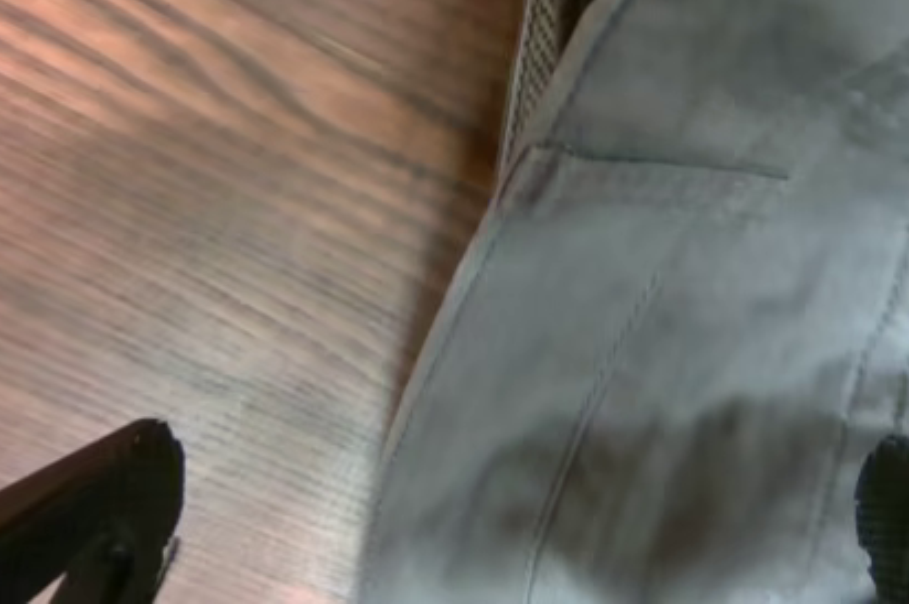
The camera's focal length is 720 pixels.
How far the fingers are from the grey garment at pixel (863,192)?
About 0.098 meters.
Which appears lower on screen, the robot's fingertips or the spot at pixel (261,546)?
The spot at pixel (261,546).
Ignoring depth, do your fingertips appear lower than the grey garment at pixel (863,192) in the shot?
Yes.
